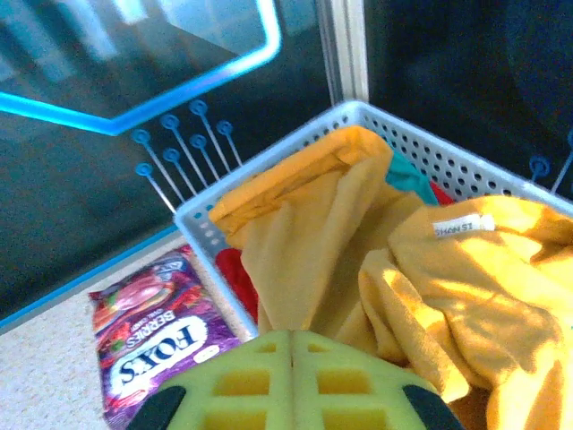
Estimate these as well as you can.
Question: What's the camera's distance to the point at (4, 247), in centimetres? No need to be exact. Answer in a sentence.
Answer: The point at (4, 247) appears at a camera distance of 40 centimetres.

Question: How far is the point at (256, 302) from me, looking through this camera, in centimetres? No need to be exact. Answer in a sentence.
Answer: From the viewpoint of this photo, the point at (256, 302) is 30 centimetres away.

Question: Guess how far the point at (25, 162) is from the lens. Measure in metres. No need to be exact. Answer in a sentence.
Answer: The distance from the camera to the point at (25, 162) is 0.36 metres.

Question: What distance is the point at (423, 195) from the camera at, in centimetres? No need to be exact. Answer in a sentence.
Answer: The point at (423, 195) lies at roughly 37 centimetres from the camera.

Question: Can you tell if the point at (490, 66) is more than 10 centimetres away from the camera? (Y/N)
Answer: Y

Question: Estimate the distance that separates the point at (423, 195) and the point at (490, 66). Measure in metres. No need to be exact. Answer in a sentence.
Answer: In the real scene, the point at (423, 195) and the point at (490, 66) are separated by 0.13 metres, point to point.

